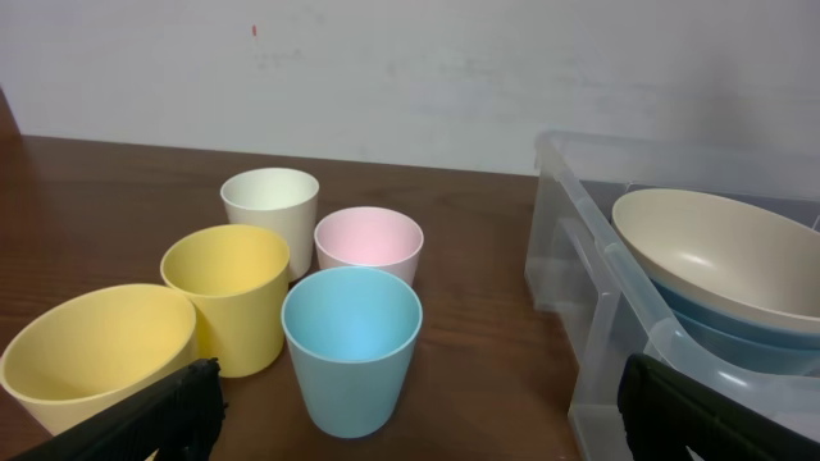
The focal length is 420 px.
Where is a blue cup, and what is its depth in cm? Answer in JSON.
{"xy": [351, 309], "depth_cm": 27.3}
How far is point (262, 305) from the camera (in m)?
0.252
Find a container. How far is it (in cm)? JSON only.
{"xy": [773, 186], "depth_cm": 38.0}
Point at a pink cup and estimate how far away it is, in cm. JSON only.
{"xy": [365, 236], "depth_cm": 33.5}
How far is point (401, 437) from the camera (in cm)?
25.7
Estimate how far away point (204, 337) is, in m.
0.249
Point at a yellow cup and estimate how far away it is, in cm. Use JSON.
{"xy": [223, 266], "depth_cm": 29.6}
